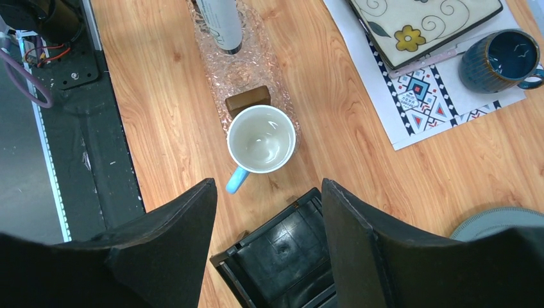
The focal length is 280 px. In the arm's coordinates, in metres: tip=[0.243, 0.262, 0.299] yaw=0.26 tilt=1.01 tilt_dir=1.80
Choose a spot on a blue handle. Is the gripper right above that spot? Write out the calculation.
Blue handle: at (240, 174)
Spot straight below the gripper: (261, 188)
Gap right in the picture ≈ -0.025 m
Gap up in the picture ≈ 0.016 m
Picture right, in the arm's axes = (cos(yaw), sin(yaw)) = (cos(0.26), sin(0.26)) = (0.966, 0.257)
Picture up, in the arm's axes = (-sin(yaw), cos(yaw)) = (-0.257, 0.966)
Move = gap right × picture right + gap up × picture up = -0.025 × (0.966, 0.257) + 0.016 × (-0.257, 0.966) = (-0.028, 0.009) m
Target = tip + move = (0.243, 0.262) + (-0.028, 0.009) = (0.215, 0.271) m
Length of the move = √((-0.028)² + 0.009²) = 0.029 m
Lined up (within 0.02 m)? 0.029 ≥ 0.02, so no
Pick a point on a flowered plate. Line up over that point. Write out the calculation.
Flowered plate: at (410, 25)
Spot straight below the gripper: (261, 188)
Gap right in the picture ≈ 0.243 m
Gap up in the picture ≈ 0.259 m
Picture right, in the arm's axes = (cos(yaw), sin(yaw)) = (cos(0.26), sin(0.26)) = (0.966, 0.257)
Picture up, in the arm's axes = (-sin(yaw), cos(yaw)) = (-0.257, 0.966)
Move = gap right × picture right + gap up × picture up = 0.243 × (0.966, 0.257) + 0.259 × (-0.257, 0.966) = (0.168, 0.313) m
Target = tip + move = (0.243, 0.262) + (0.168, 0.313) = (0.411, 0.575) m
Length of the move = √(0.168² + 0.313²) = 0.355 m
Lined up to begin with (within 0.02 m)? 0.355 ≥ 0.02, so no
